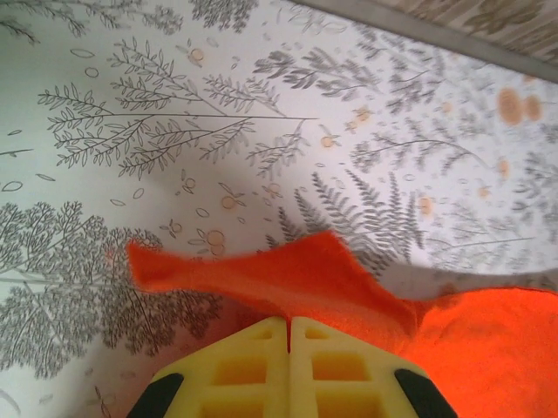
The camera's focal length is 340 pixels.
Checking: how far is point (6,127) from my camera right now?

172 millimetres

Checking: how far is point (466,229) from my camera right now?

311 millimetres

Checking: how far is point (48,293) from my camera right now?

176 millimetres

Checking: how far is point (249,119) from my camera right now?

228 millimetres

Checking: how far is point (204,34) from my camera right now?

219 millimetres

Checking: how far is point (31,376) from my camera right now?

171 millimetres

